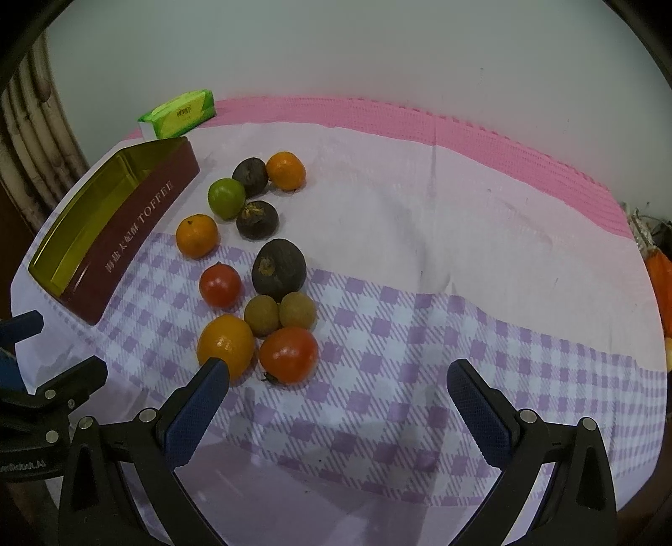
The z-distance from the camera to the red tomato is 0.133 m.
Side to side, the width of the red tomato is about 0.033 m.
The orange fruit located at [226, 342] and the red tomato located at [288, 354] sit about 0.036 m from each other.
